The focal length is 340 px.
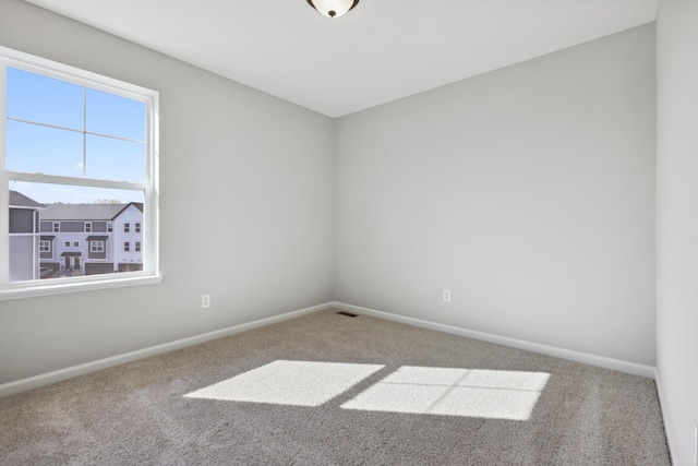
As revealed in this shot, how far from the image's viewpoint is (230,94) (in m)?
3.38

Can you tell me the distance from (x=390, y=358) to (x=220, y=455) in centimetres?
154

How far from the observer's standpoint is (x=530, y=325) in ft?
9.80

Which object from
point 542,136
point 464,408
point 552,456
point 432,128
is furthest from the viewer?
point 432,128

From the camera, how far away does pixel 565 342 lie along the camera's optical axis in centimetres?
281

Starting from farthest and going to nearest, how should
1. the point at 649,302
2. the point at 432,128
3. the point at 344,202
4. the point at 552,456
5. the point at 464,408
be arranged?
the point at 344,202, the point at 432,128, the point at 649,302, the point at 464,408, the point at 552,456

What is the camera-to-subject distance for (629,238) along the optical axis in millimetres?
2502

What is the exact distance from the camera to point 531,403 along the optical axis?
2.10 meters

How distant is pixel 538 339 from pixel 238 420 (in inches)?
97.6

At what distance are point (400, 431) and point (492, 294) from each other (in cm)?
181

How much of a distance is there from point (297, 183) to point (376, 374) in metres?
2.38

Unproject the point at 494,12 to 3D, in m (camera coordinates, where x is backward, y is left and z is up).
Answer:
(-2.32, -0.99, 1.50)

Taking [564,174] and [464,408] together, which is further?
[564,174]

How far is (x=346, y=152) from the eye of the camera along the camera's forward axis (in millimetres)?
4402

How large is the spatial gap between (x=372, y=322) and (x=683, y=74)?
3152 mm

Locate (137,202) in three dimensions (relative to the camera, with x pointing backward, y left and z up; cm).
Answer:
(-285, 176, 25)

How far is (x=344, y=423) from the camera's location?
6.21 ft

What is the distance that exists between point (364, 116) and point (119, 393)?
11.7 feet

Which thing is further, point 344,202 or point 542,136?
point 344,202

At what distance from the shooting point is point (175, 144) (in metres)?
2.98

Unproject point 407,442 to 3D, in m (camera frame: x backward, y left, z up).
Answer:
(-1.73, -0.30, -1.06)

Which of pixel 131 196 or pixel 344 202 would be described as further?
pixel 344 202

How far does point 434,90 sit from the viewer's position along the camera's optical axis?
356 centimetres
